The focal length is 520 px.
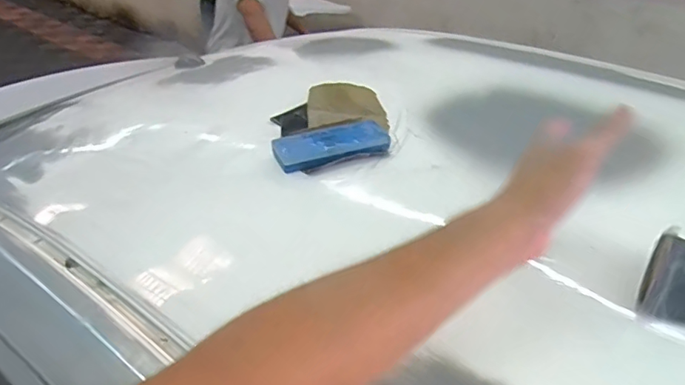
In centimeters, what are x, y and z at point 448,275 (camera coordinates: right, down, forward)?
(7.1, 5.5, 34.4)

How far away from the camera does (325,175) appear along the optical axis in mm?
620

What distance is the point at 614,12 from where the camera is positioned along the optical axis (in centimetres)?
247.7

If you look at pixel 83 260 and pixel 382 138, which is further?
pixel 382 138

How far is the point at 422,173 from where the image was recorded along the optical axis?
2.075 feet

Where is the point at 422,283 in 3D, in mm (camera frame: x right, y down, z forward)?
(52, 59, 335)

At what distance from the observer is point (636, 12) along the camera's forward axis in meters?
2.398

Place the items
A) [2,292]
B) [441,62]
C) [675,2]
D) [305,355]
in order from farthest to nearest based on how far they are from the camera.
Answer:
[675,2], [441,62], [2,292], [305,355]

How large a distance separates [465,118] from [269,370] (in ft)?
1.803

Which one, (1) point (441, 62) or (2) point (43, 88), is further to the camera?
(2) point (43, 88)

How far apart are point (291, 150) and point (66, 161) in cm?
30.6

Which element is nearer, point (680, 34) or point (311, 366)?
point (311, 366)

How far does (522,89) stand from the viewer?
796mm

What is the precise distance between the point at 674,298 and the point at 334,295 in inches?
12.67

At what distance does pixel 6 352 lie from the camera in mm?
638

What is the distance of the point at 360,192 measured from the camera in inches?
23.76

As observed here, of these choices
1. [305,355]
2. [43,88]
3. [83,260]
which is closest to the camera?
[305,355]

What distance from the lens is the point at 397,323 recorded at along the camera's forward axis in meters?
0.326

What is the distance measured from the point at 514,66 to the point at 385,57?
0.774ft

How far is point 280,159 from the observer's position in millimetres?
626

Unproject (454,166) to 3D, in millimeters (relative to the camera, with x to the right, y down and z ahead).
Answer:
(140, -32, 647)

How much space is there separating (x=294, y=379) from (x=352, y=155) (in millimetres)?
383

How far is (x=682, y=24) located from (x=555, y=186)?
7.947 feet
